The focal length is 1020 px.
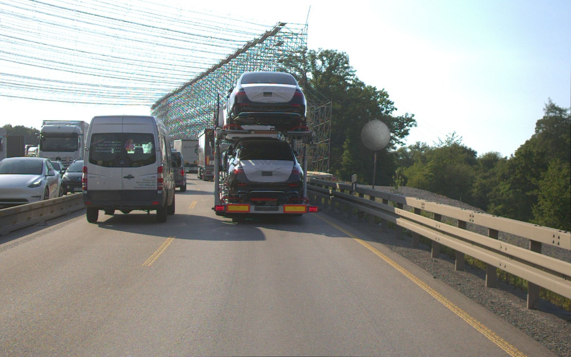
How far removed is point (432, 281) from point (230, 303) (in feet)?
11.2

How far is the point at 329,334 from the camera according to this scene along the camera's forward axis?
30.4 ft

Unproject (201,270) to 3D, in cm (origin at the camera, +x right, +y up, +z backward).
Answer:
(-114, -133, -1416)

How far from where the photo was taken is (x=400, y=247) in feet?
61.5

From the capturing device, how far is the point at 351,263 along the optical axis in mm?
15528

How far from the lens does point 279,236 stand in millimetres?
20420

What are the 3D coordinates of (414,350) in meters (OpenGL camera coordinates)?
(1.07, -1.43, -8.34)

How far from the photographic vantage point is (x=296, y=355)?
320 inches

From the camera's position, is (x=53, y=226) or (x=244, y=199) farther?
(x=244, y=199)

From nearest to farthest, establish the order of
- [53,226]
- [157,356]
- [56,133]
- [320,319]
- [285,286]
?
[157,356]
[320,319]
[285,286]
[53,226]
[56,133]

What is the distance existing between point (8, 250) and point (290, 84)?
9224 millimetres

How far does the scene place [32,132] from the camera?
66.7m

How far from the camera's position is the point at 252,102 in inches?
947

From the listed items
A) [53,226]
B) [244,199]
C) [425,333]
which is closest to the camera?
[425,333]

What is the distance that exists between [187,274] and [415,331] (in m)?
4.93

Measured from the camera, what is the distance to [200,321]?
386 inches

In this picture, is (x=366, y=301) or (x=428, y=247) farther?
(x=428, y=247)

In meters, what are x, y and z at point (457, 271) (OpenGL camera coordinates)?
(2.54, -1.40, -14.91)

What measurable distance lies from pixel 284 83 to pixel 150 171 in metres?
3.82

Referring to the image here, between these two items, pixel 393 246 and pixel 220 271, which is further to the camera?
pixel 393 246

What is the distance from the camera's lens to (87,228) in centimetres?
2267

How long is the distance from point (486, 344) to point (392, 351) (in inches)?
37.5

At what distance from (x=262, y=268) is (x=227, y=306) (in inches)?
156
